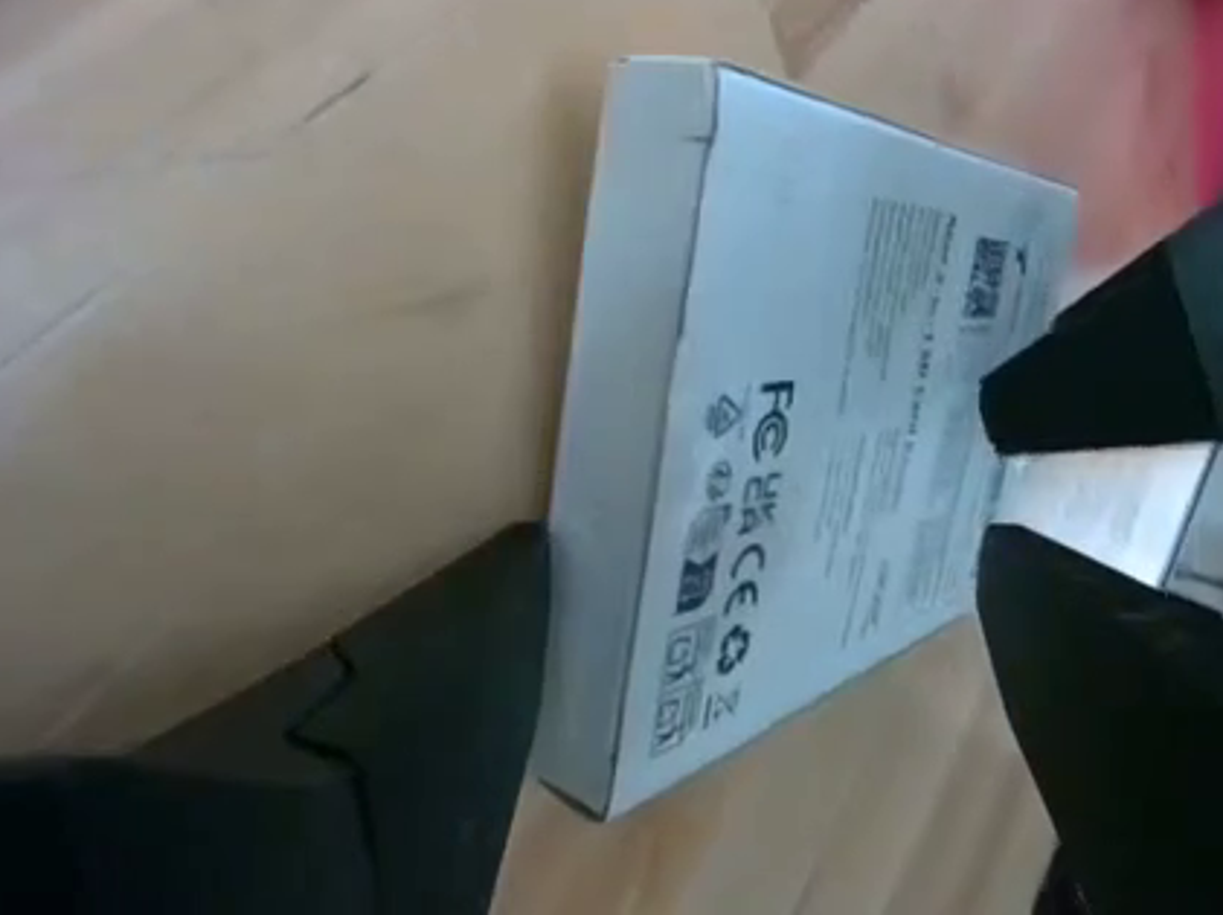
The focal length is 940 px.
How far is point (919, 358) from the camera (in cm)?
11.8
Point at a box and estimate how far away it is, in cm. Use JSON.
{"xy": [823, 265], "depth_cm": 9.5}
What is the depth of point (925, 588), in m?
0.140
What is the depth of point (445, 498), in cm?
8.8
